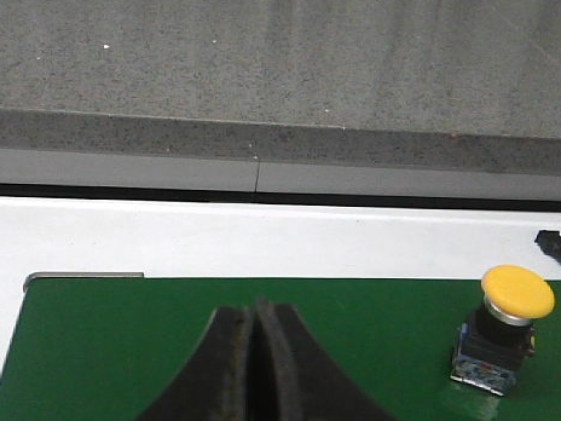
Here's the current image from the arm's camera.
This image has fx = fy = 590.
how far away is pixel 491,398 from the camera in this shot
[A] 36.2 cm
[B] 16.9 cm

A

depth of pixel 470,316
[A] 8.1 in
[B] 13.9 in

B

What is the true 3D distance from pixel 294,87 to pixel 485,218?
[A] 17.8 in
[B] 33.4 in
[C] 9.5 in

C

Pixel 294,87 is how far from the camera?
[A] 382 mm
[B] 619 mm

B

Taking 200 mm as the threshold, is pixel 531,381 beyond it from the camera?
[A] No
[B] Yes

B

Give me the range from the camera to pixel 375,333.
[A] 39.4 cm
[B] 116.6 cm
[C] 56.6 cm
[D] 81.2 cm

A

